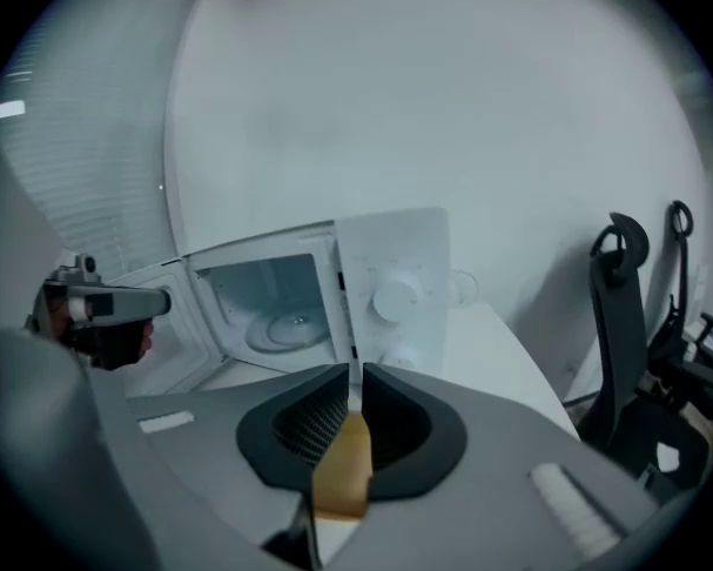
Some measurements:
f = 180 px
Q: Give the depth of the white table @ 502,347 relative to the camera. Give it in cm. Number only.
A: 29.5
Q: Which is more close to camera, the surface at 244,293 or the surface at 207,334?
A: surface at 207,334
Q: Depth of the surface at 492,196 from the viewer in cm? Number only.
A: 39.7
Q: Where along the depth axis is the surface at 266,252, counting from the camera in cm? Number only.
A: 21.3
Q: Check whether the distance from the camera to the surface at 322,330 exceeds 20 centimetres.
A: yep
